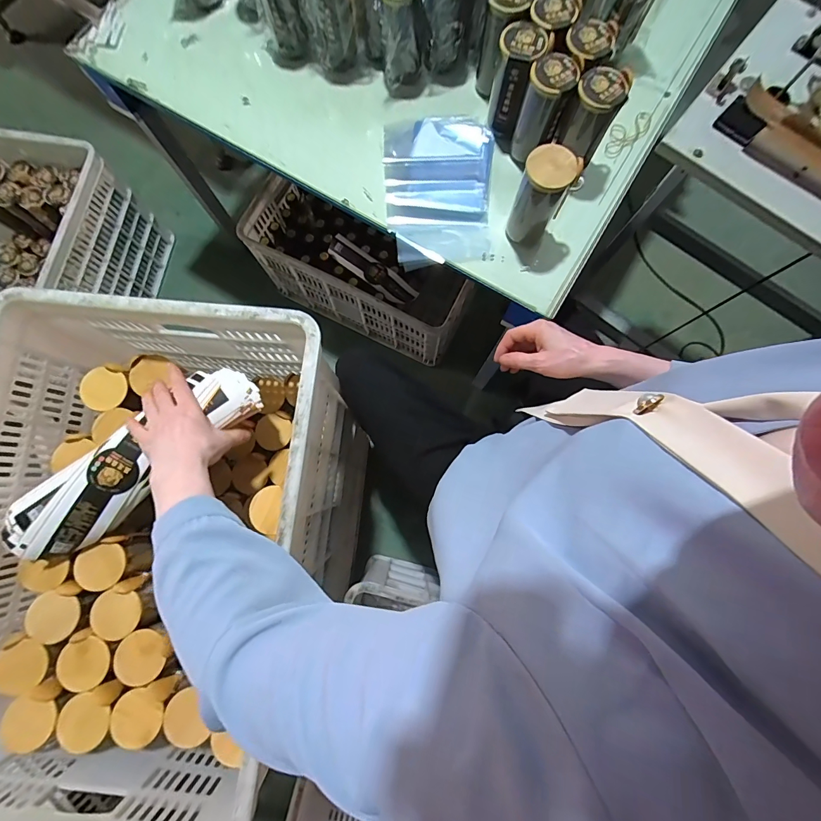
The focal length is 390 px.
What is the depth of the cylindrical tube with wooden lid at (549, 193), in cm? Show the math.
Opposite edges: (569, 149), (508, 240)
Actual size ~ 16.6 cm
Apparent size = sqrt((569 - 508)**2 + (240 - 149)**2) = 110 px
Depth = focal length * actual size / apparent size = 390 * 16.6 / 110 = 58.9 cm
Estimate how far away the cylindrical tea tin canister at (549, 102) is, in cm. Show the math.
Opposite edges: (566, 54), (512, 159)
Actual size ~ 19.3 cm
Apparent size = sqrt((566 - 512)**2 + (159 - 54)**2) = 118 px
Depth = focal length * actual size / apparent size = 390 * 19.3 / 118 = 63.8 cm
